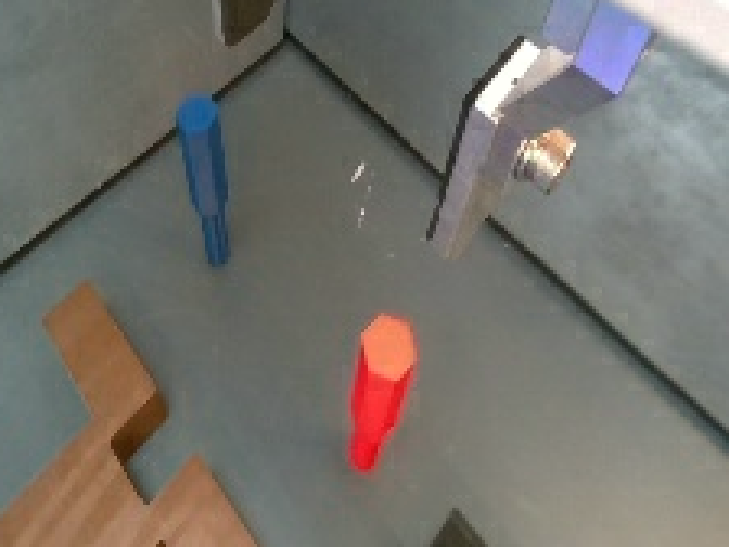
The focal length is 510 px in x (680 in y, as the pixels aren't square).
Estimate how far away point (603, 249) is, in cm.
31.7
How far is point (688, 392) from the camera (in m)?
0.29
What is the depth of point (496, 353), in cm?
31.3
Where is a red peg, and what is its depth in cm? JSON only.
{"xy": [385, 363], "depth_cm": 20.3}
